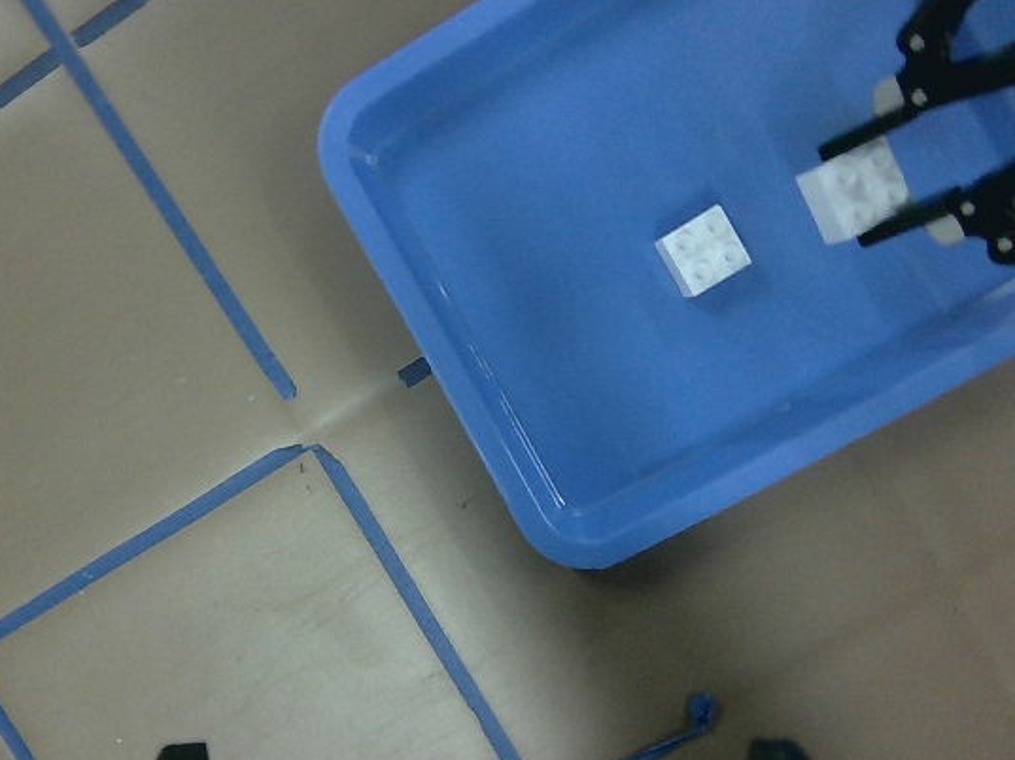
How far should the jaws open to grab the block at (702, 252)?
Answer:
1.5 in
camera to the block at (702, 252) distance pls
Answer:
17.5 in
